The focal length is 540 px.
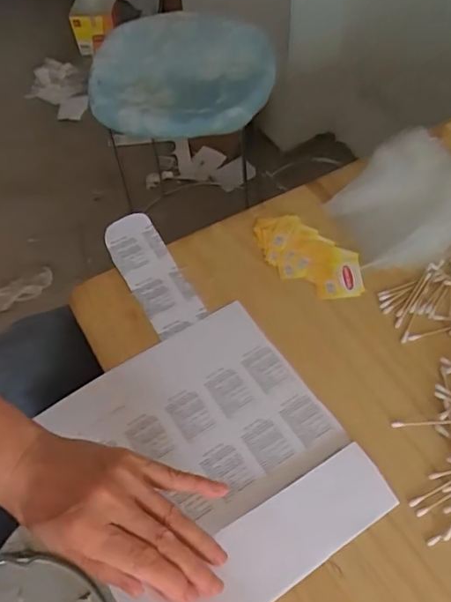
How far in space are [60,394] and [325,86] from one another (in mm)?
973

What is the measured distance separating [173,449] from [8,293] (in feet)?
2.687

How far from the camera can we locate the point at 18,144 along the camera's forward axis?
1396 millimetres

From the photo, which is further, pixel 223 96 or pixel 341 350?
pixel 223 96

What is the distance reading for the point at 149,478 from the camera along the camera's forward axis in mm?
352

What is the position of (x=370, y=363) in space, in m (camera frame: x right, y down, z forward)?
(0.131, 0.056, 0.476)

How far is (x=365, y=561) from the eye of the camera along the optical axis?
0.385m

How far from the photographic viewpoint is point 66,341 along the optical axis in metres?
0.524

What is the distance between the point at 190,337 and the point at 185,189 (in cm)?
80.0

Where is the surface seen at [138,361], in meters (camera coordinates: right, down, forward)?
(-0.078, 0.056, 0.491)

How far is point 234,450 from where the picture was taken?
441 mm

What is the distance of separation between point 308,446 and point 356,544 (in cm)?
8.3

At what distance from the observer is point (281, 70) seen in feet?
3.798

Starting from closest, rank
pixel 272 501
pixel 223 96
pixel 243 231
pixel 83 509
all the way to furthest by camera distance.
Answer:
pixel 83 509
pixel 272 501
pixel 243 231
pixel 223 96

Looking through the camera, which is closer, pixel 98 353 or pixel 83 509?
pixel 83 509

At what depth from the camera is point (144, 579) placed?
0.308 m

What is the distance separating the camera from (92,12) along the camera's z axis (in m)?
1.393

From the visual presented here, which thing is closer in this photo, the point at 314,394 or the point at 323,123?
the point at 314,394

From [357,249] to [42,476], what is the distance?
358mm

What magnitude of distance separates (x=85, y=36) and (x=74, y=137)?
0.885 ft

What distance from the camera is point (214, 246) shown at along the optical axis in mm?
558

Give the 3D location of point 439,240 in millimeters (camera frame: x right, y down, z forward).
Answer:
(213, -60, 527)

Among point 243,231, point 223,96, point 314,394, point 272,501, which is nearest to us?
point 272,501
